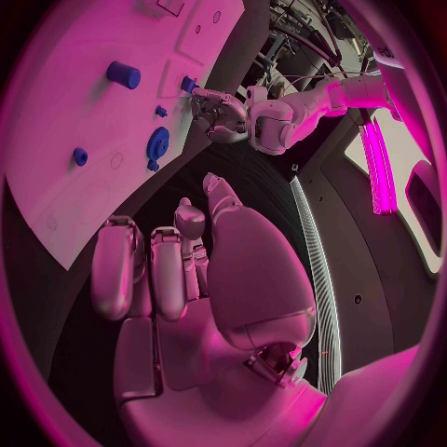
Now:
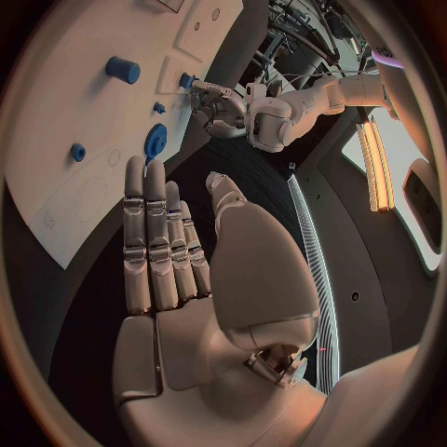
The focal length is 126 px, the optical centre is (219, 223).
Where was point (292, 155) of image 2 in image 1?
[295, 157]
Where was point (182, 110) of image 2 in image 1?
[184, 113]
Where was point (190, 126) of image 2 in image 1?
[192, 129]
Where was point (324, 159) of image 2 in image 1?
[327, 161]
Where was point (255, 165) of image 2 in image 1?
[258, 167]
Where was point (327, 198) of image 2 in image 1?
[330, 200]
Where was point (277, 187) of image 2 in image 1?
[280, 189]
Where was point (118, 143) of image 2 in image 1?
[120, 147]
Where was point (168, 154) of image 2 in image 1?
[170, 157]
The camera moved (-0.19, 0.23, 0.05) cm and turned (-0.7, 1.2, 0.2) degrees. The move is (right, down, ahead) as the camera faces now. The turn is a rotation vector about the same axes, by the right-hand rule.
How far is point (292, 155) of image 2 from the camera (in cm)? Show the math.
In image 1: (295, 157)
Lens distortion: too large to triangulate
Depth by eye ≈ 244.0 cm
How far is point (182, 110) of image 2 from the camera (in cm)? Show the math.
In image 1: (184, 113)
Lens distortion: too large to triangulate
Depth by eye ≈ 25.4 cm
